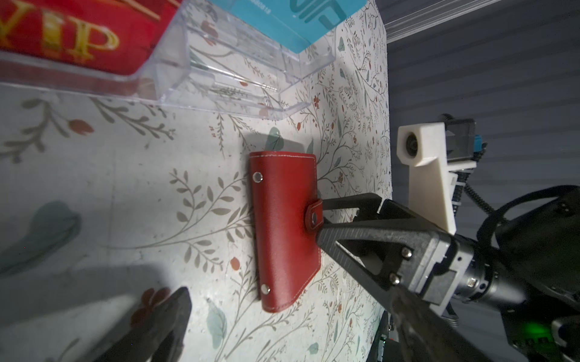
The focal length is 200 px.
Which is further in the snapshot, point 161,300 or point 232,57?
point 232,57

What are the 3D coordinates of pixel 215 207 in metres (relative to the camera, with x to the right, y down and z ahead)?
(-0.045, 0.015, 0.122)

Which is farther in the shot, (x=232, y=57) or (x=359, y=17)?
(x=359, y=17)

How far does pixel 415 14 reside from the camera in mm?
592

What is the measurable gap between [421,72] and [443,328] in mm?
736

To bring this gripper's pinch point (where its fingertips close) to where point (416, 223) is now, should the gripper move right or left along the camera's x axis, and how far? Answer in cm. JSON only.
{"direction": "right", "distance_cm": 9.4}

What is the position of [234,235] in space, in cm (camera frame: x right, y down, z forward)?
(-3.6, 3.3, 13.3)

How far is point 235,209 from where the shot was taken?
134mm

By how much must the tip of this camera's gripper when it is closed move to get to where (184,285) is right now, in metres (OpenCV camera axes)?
(-0.054, 0.000, 0.012)

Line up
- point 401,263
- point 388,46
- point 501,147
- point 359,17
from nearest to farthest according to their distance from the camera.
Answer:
point 401,263, point 359,17, point 501,147, point 388,46

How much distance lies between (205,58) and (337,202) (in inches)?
6.36

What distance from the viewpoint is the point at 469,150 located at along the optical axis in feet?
0.51

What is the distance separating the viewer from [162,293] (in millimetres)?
98

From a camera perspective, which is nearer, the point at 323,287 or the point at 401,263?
the point at 401,263

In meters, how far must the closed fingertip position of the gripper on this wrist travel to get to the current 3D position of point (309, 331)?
0.15

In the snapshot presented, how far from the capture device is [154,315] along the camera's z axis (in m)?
0.07

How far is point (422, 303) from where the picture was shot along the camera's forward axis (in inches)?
3.09

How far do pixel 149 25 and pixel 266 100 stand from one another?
0.10 m

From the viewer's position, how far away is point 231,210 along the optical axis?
13.2 cm

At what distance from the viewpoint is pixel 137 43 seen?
7.1 cm

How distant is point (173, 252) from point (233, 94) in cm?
9.6

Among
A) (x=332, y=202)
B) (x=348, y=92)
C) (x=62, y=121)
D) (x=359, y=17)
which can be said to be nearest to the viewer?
(x=62, y=121)

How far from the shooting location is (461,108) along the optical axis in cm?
56.4

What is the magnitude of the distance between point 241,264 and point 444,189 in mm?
163

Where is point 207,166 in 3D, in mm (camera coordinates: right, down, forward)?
(-48, -8, 118)

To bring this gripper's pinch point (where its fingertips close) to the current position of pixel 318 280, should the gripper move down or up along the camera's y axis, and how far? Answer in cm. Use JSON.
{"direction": "down", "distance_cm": 5.2}
